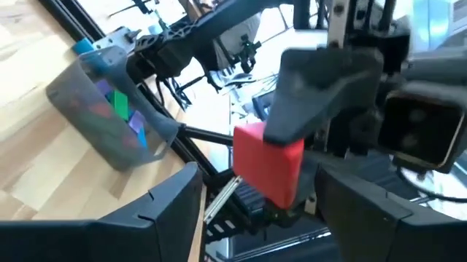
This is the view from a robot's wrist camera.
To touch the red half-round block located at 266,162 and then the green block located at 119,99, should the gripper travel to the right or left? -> left
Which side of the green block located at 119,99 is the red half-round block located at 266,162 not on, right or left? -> left
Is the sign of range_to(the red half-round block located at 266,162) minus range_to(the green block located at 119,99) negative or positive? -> negative
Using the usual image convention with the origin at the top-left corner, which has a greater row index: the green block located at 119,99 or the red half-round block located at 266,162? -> the red half-round block
